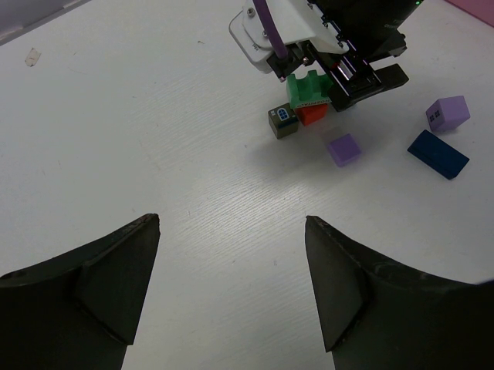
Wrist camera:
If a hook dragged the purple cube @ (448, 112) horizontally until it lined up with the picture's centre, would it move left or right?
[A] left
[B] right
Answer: A
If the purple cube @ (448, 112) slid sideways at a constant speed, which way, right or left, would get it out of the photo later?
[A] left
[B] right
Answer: A
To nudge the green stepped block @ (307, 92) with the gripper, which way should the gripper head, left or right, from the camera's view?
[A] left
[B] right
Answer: B
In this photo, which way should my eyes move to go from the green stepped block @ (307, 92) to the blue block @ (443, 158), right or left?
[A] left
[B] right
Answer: B
